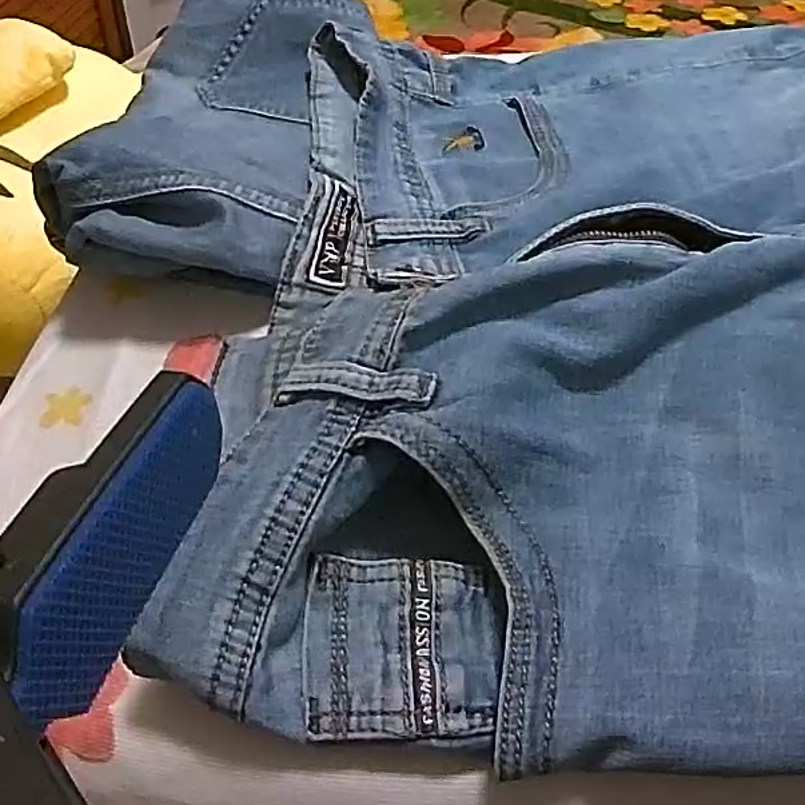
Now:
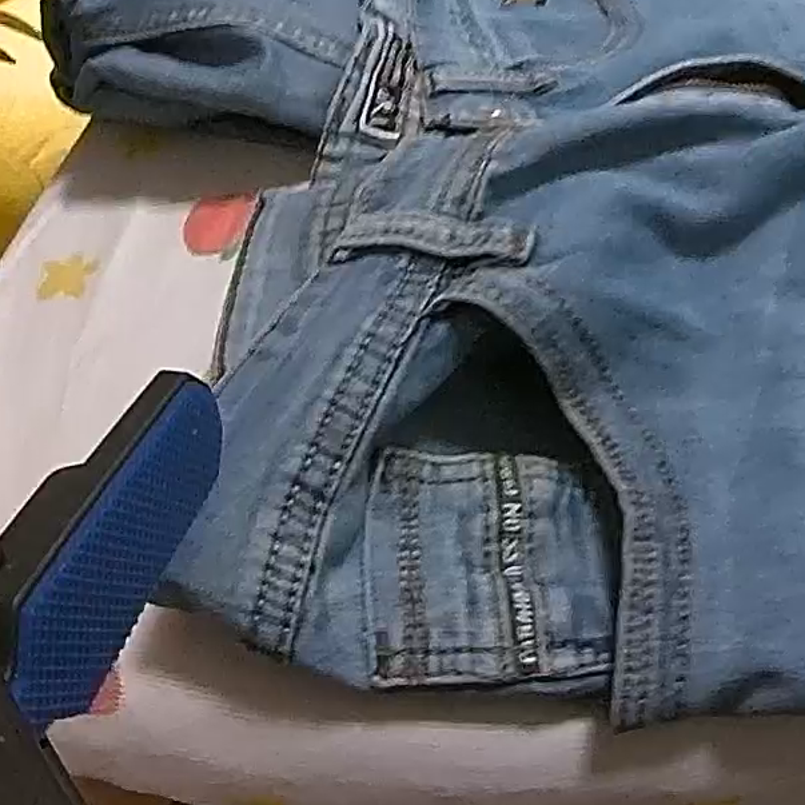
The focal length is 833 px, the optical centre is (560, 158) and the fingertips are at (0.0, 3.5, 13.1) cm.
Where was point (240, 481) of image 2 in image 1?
[203, 578]
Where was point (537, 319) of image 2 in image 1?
[436, 452]
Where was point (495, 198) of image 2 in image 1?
[408, 349]
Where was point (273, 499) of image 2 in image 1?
[226, 594]
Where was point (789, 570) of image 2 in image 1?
[646, 655]
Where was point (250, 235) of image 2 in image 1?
[217, 375]
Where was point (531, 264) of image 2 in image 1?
[433, 407]
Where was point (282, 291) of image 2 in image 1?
[240, 426]
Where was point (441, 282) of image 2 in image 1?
[360, 422]
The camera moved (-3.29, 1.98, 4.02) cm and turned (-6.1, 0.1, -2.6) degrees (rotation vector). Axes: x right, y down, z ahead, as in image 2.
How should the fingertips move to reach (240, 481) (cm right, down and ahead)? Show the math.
Match in image 1: (203, 578)
Lens distortion: too large to triangulate
Depth ≈ 16.1 cm
Right of the camera ≈ -6.9 cm
Down from the camera ≈ 7.0 cm
From the fingertips = (right, down, depth) - fingertips = (-6.9, 7.0, 16.1) - (0.0, 3.5, 13.1) = (-6.9, 3.5, 3.0) cm
Is that point where the fingertips would close? no
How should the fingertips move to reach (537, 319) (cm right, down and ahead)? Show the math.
Match in image 1: (436, 452)
Lens distortion: noticeable, but triangulation still works here
Corrected for the turn = (436, 452) rotated by (6.1, -0.1, 2.6) degrees = (427, 350)
Parallax in x = 427 - 537 = -110 px
Pixels from centre = 427 - 560 = -133 px
Depth = (focal length × move right - pixels from centre × move ahead) / parallax = (833 × (-3.29) - (-133) × 4.02) / (-110) = (-2740.57 - (-534.66)) / (-110) = -2205.91 / (-110) = 20.1 cm
Right of the camera = (x - centre x) × depth / focal length = (537 - 560) × 20.1 / 833 = -0.6 cm
Down from the camera = (y - centre y) × depth / focal length = (319 - 158) × 20.1 / 833 = 3.9 cm
From the fingertips = (right, down, depth) - fingertips = (-0.6, 3.9, 20.1) - (0.0, 3.5, 13.1) = (-0.6, 0.4, 7.0) cm
Is that point where the fingertips would close? no
